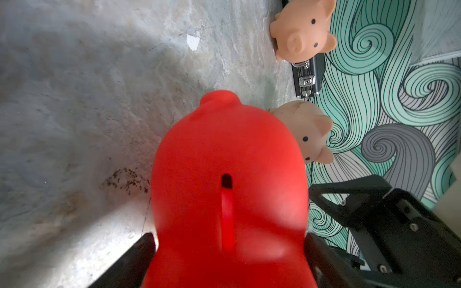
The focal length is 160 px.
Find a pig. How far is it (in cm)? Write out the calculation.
Position in the image: (309, 125)
Edges: (290, 101), (332, 161)
Size in pixels = sqrt((332 - 290)^2 + (161 - 101)^2) = 73 px
Actual size ≈ 12.1 cm
Distance = focal length * actual size / size in pixels = 160 * 12.1 / 73 = 26.5 cm
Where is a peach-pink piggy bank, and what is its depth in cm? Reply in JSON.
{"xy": [300, 27], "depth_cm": 29.1}
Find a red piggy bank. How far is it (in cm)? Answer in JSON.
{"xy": [236, 171], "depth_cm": 7.9}
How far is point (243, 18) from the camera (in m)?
0.248
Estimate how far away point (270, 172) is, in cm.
8.0
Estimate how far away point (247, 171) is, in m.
0.079
